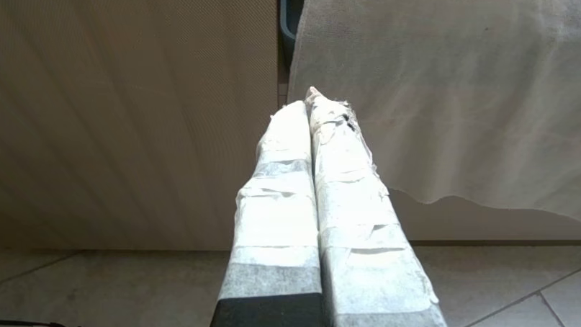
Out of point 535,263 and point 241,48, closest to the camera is point 241,48.
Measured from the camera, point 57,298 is 0.662 m away.
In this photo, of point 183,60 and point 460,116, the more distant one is point 460,116.
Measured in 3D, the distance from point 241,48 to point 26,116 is 0.193 m.
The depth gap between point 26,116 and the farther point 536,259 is 0.361 m.
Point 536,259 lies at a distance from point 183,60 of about 0.644 m.
